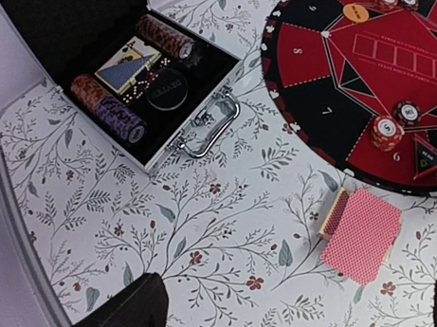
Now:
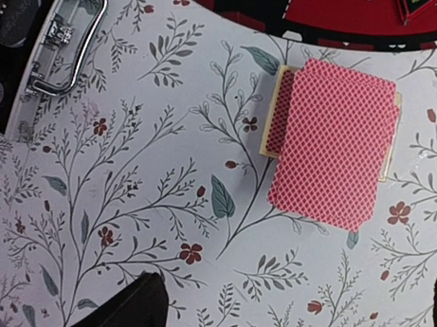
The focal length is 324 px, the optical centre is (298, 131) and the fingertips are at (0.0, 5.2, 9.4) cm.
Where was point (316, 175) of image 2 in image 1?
[350, 250]
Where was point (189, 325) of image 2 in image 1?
out of view
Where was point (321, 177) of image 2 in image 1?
[352, 251]
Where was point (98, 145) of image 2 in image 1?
[210, 199]
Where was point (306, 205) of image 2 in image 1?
[341, 264]
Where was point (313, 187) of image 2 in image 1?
[347, 255]
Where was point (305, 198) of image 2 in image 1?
[341, 261]
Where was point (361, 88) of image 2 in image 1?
[383, 209]
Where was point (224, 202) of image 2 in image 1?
[286, 256]
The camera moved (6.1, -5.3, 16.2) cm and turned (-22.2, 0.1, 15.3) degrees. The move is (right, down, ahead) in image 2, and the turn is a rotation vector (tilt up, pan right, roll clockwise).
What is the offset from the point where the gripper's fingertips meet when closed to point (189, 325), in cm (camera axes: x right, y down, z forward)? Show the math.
In image 1: out of view, so can't triangulate
Estimated depth ≈ 22.0 cm
Right of the camera ≈ -8.9 cm
Down from the camera ≈ 15.7 cm
From the fingertips = (right, down, depth) − fingertips = (-8.9, 15.7, 22.0) − (0.0, 5.2, 9.4) = (-8.9, 10.5, 12.6) cm
Is that point where the fingertips would close? no
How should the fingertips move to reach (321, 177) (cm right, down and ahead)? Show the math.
In image 1: (352, 251)
Lens distortion: too large to triangulate
Estimated depth ≈ 20.1 cm
Right of the camera = (x − centre x) × depth ÷ focal length = (321 − 298) × 20.1 ÷ 324 = 1.4 cm
Down from the camera = (y − centre y) × depth ÷ focal length = (177 − 131) × 20.1 ÷ 324 = 2.9 cm
From the fingertips = (right, down, depth) − fingertips = (1.4, 2.9, 20.1) − (0.0, 5.2, 9.4) = (1.4, -2.3, 10.7) cm
Is that point where the fingertips would close? no
